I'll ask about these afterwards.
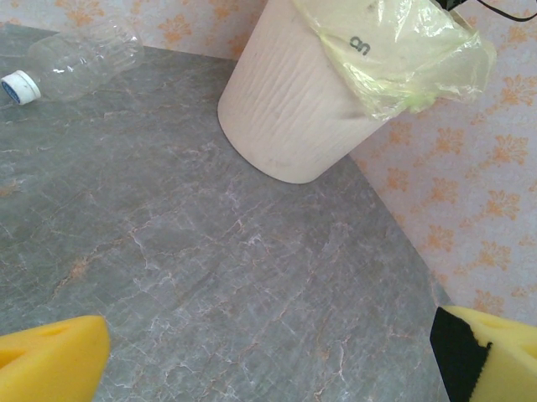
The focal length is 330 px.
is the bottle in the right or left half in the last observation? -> Left
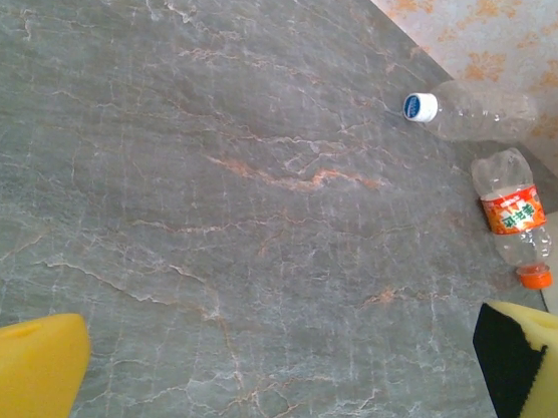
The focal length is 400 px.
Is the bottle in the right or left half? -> Right
